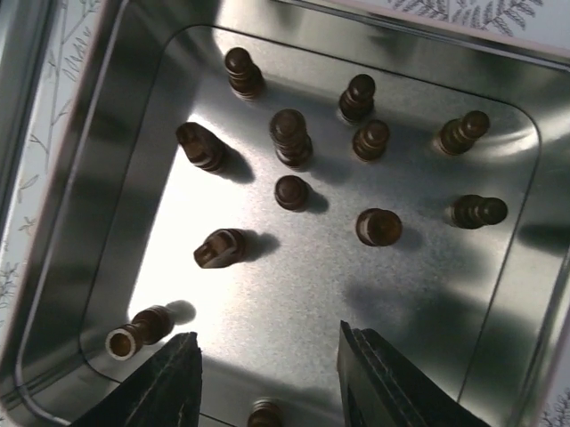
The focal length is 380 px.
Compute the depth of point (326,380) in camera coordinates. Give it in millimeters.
It's 181 mm away.
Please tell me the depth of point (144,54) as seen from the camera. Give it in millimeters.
About 169 mm from the camera.
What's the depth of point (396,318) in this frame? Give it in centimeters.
Somewhere near 17.8 cm.
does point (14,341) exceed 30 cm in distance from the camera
No.
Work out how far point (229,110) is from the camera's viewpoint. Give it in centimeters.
I'd say 18.4 cm.
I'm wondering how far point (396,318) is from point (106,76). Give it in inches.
Close to 6.4 in.
